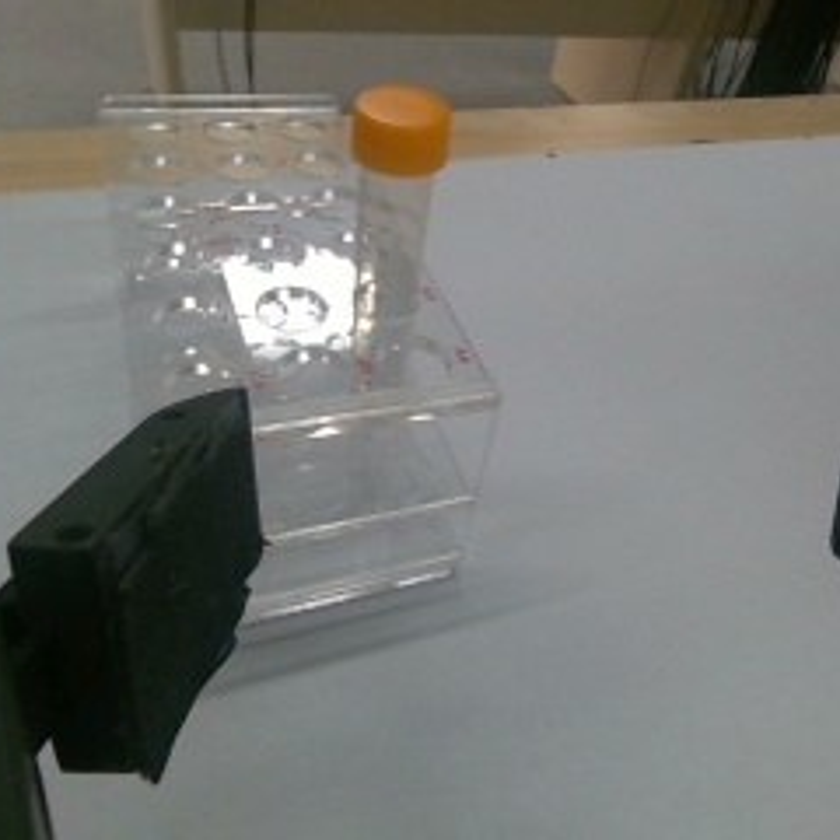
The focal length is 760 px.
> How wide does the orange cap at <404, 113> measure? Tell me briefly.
Best guess: 0.7 inches.
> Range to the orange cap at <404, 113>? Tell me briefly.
Close to 6.2 inches.
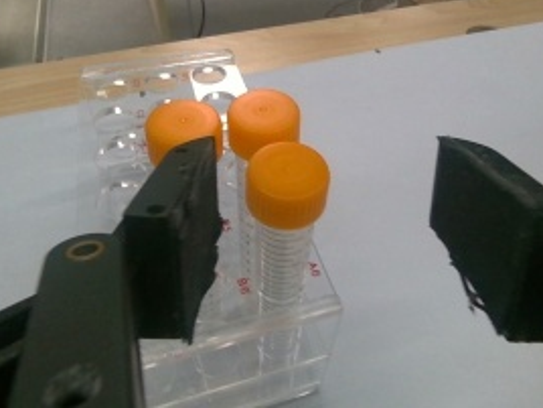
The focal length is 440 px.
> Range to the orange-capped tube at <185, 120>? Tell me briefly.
Close to 4.7 inches.
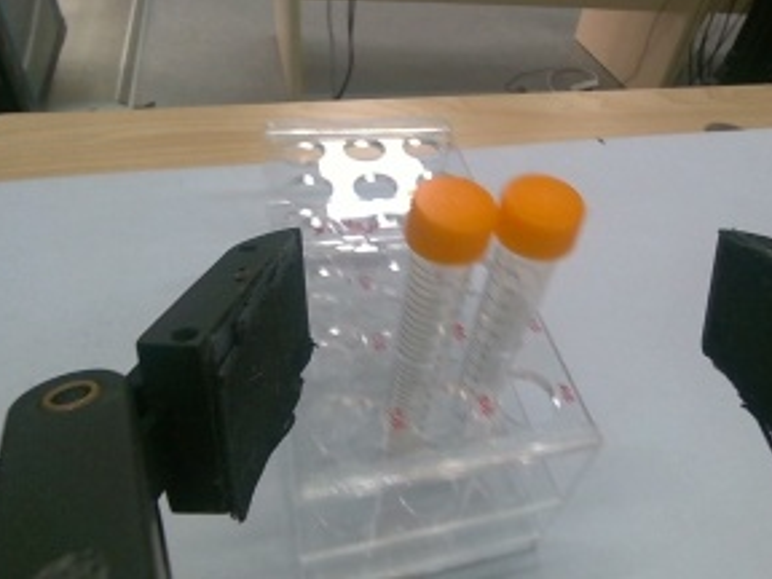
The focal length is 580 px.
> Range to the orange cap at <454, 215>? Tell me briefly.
Close to 5.2 inches.
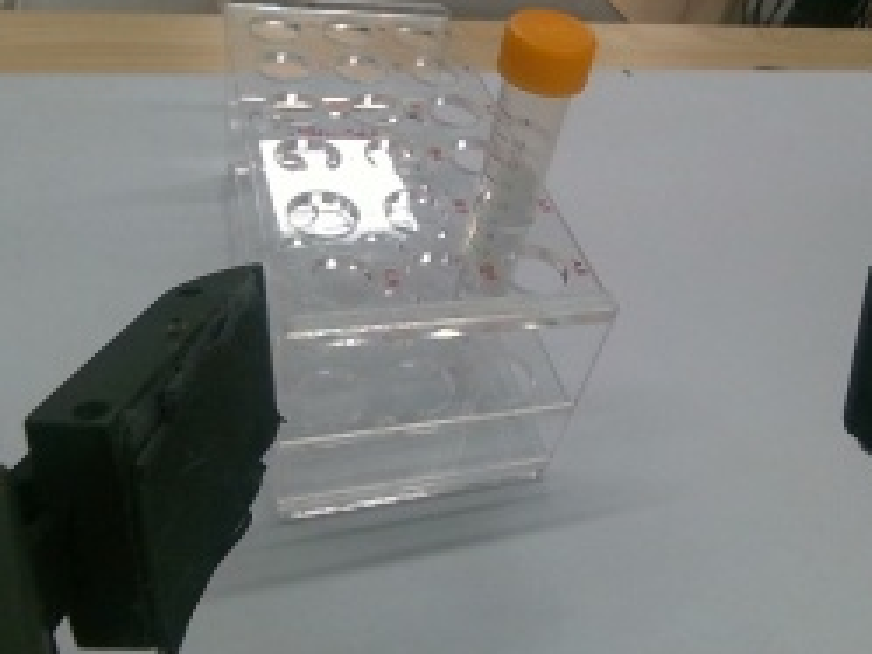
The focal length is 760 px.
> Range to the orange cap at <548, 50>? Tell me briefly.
Close to 6.4 inches.
